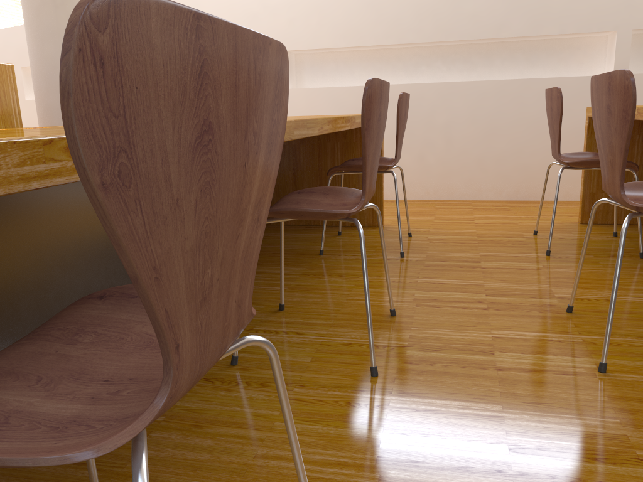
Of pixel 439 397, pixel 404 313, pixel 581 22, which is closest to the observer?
pixel 439 397

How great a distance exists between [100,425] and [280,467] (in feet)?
1.99

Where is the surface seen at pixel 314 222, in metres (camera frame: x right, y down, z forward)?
(-0.04, -0.10, 3.13)

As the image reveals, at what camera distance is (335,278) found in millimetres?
2134

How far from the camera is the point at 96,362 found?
0.60 metres

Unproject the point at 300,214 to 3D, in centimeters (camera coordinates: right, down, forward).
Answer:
(-5, -6, 131)

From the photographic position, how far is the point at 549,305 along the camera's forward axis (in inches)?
69.5

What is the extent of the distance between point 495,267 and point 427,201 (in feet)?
5.58

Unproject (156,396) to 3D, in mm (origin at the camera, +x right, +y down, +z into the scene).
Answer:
(-130, 123, 440)

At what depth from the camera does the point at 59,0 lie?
219 cm

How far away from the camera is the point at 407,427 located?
3.66 feet

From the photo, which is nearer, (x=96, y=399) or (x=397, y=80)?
(x=96, y=399)

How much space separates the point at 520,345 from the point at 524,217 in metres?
1.86

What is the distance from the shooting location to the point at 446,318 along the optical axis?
1.69 meters

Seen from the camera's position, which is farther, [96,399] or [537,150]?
[537,150]

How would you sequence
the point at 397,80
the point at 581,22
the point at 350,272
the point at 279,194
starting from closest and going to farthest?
the point at 350,272
the point at 279,194
the point at 581,22
the point at 397,80

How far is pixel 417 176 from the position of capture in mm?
3886

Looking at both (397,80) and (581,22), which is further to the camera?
(397,80)

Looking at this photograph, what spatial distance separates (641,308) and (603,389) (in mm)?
612

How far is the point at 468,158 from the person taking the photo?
3777 millimetres

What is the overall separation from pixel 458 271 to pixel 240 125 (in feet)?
5.96

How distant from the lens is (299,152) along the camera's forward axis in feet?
10.0

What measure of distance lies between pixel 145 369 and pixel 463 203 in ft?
11.1
